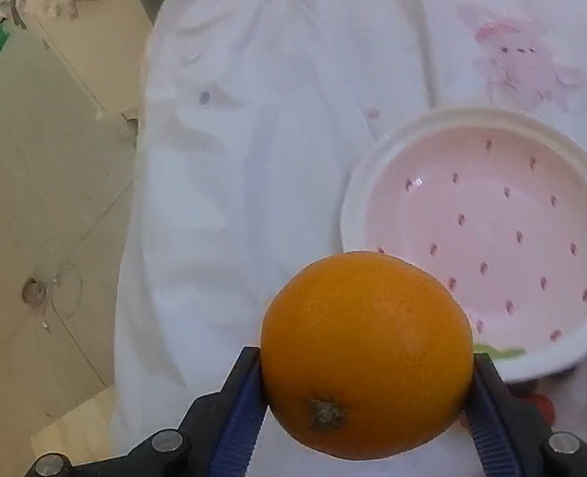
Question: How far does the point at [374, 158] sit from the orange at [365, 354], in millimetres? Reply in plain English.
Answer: Straight-line distance, the orange at [365, 354] to the point at [374, 158]: 213mm.

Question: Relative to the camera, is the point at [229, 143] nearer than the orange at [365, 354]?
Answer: no

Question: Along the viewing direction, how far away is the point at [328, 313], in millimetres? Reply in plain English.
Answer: The estimated depth of the point at [328, 313] from the camera is 100mm.

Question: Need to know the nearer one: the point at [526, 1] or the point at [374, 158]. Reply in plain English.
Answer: Depth-wise, of the point at [526, 1] and the point at [374, 158], the nearer is the point at [374, 158].

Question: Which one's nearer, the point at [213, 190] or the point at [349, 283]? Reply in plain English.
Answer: Of the point at [213, 190] and the point at [349, 283], the camera is closer to the point at [349, 283].

